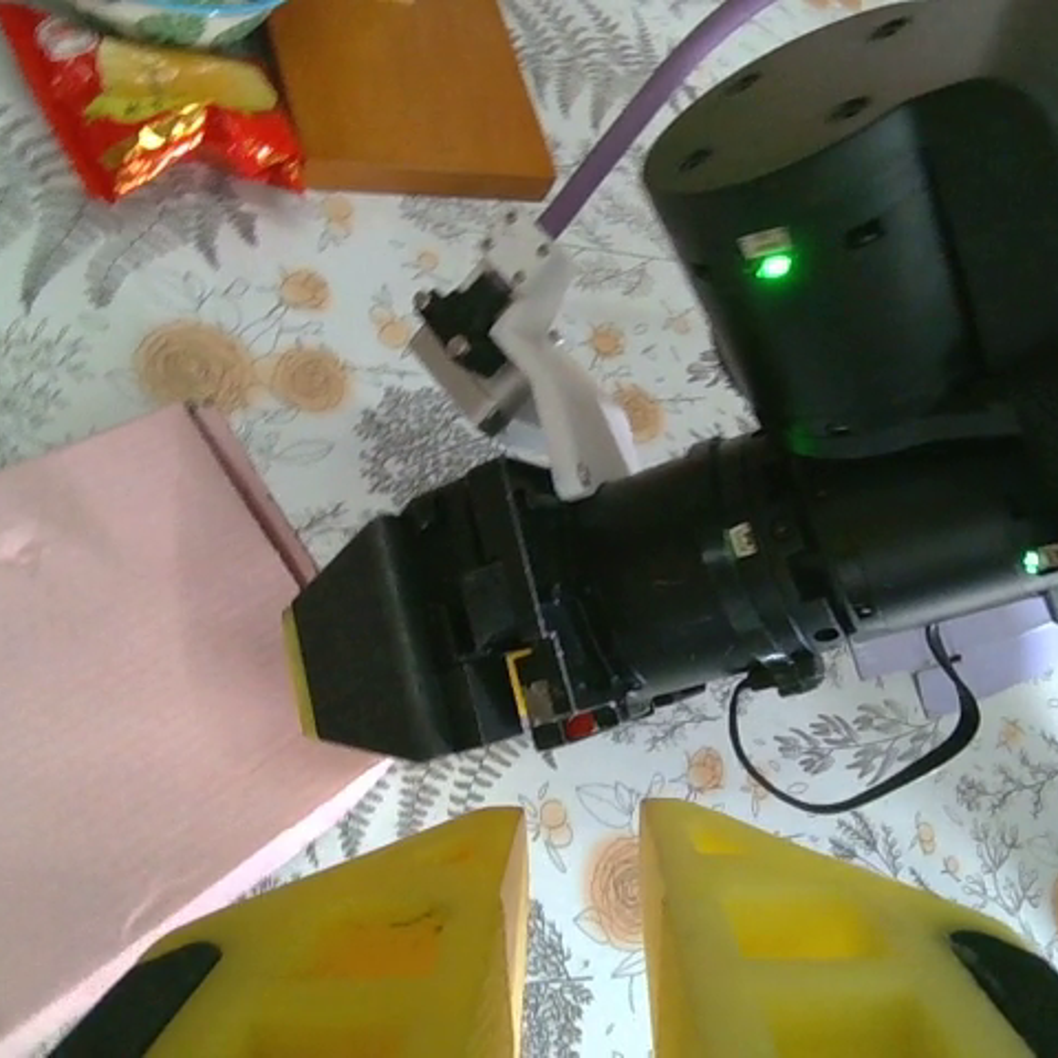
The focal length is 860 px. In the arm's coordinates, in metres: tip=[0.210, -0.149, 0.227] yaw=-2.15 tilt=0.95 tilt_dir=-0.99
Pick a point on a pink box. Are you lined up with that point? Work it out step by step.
Pink box: pixel (89, 765)
Where the gripper would land if it went straight down: (259, 874)
Error right in the picture ≈ -0.054 m
Error up in the picture ≈ 0.027 m
Picture right, in the arm's axes = (cos(yaw), sin(yaw)) = (cos(-2.15), sin(-2.15)) = (-0.547, -0.837)
Picture up, in the arm's axes = (-sin(yaw), cos(yaw)) = (0.837, -0.547)
Move = error right × picture right + error up × picture up = -0.054 × (-0.547, -0.837) + 0.027 × (0.837, -0.547) = (0.052, 0.030) m
Goal = tip + move = (0.210, -0.149) + (0.052, 0.030) = (0.262, -0.119) m
Distance to move = √(0.052² + 0.030²) = 0.060 m
Lined up (within 0.02 m)? 0.060 ≥ 0.02, so no
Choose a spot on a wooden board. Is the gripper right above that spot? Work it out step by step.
Wooden board: pixel (408, 93)
Where the gripper would land if it went straight down: (259, 874)
Error right in the picture ≈ 0.021 m
Error up in the picture ≈ 0.319 m
Picture right, in the arm's axes = (cos(yaw), sin(yaw)) = (cos(-2.15), sin(-2.15)) = (-0.547, -0.837)
Picture up, in the arm's axes = (-sin(yaw), cos(yaw)) = (0.837, -0.547)
Move = error right × picture right + error up × picture up = 0.021 × (-0.547, -0.837) + 0.319 × (0.837, -0.547) = (0.256, -0.192) m
Goal = tip + move = (0.210, -0.149) + (0.256, -0.192) = (0.466, -0.341) m
Distance to move = √(0.256² + (-0.192)²) = 0.320 m
Lined up (within 0.02 m)? 0.320 ≥ 0.02, so no
